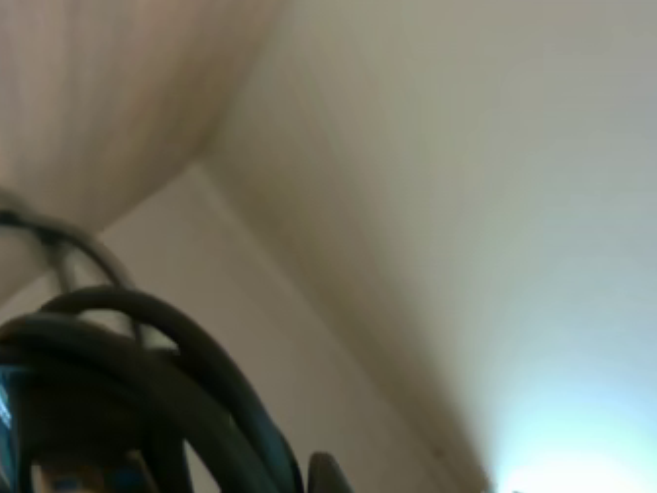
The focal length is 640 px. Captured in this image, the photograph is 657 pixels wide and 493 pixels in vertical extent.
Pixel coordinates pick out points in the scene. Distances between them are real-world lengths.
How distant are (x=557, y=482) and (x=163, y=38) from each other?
0.742 m

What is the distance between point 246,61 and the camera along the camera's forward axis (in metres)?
0.684

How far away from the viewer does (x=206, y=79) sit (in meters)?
0.639

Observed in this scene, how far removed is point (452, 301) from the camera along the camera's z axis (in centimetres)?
74.3

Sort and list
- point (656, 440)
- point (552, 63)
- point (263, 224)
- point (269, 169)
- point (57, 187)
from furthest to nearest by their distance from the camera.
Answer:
point (263, 224) > point (269, 169) > point (656, 440) > point (57, 187) > point (552, 63)

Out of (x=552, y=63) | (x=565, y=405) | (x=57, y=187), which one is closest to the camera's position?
(x=552, y=63)

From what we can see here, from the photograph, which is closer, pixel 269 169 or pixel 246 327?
pixel 269 169

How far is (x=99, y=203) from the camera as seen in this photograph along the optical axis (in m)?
0.763

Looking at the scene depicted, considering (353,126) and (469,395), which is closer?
(353,126)

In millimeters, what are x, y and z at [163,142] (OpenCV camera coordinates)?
(-194, -122, 737)

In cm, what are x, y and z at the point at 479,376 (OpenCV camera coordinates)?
(18.9, 16.3, 81.0)

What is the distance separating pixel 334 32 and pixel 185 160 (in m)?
0.409

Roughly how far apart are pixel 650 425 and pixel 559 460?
0.200 metres

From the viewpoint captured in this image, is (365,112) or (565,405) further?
(565,405)

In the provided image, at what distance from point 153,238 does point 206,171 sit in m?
0.136

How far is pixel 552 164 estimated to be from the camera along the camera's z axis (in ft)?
1.653

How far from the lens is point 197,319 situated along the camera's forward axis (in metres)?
0.958

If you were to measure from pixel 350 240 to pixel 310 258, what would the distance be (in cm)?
12.9

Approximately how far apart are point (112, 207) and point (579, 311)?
0.578 meters

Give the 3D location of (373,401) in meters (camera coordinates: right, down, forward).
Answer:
(0.072, 0.252, 1.037)

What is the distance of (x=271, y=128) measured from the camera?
2.541 ft

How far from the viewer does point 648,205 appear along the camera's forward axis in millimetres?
467

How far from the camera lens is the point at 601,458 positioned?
2.424 feet
